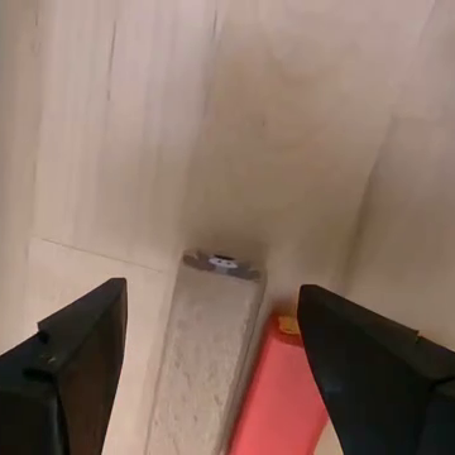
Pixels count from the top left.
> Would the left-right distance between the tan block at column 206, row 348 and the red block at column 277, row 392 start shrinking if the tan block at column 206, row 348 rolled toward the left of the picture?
no
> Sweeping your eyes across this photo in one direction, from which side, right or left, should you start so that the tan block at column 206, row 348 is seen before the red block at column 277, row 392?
left
